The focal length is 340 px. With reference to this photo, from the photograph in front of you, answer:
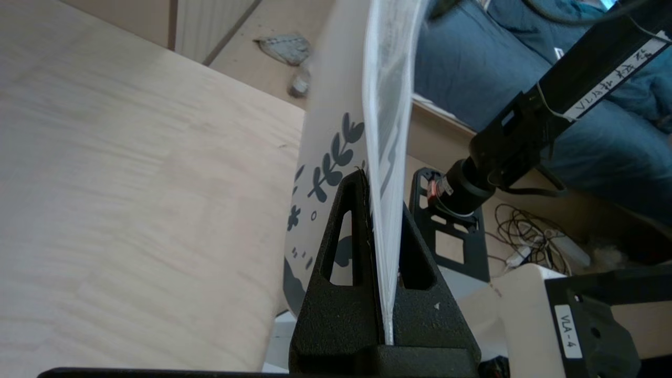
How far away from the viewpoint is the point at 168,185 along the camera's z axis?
277 mm

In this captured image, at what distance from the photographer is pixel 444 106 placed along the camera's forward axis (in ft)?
4.564

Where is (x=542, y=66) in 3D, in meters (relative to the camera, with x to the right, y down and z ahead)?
(0.868, -0.545, 1.431)

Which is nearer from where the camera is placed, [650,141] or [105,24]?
[105,24]

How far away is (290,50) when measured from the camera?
5.629 ft

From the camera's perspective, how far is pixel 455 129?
1.484 meters

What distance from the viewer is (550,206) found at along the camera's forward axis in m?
1.739

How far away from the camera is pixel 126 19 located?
0.343 m

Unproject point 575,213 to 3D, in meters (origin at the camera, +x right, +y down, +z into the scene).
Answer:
(1.230, 0.093, 1.747)

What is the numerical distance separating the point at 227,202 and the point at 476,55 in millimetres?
1267

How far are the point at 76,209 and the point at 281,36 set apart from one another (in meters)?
1.712

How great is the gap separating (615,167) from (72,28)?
1.792m

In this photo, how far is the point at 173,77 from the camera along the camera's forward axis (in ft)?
1.125

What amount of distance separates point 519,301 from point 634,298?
81mm

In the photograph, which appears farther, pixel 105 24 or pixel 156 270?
pixel 105 24

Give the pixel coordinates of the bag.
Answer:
(386, 158)

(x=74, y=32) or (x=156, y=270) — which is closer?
(x=156, y=270)

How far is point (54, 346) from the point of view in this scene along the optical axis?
193 millimetres
